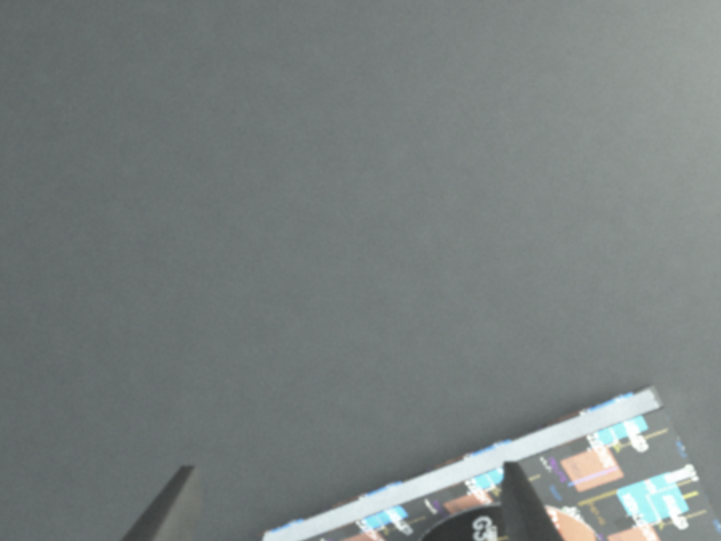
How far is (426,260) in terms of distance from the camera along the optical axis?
218 millimetres

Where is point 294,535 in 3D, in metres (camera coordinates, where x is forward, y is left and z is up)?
(0.285, 0.029, -0.119)

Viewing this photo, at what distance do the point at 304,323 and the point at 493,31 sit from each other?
0.118 meters

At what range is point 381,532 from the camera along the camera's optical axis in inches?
10.61

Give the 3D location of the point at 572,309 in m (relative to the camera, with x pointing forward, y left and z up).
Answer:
(0.223, -0.076, -0.014)

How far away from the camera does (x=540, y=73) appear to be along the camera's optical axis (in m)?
0.184

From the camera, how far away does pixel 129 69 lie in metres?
0.196

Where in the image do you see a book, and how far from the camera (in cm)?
(574, 474), 24.4 cm

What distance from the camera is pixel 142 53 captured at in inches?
7.60

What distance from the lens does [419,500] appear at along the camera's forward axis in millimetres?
258

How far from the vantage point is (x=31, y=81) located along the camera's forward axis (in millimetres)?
200

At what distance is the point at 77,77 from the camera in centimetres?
19.9
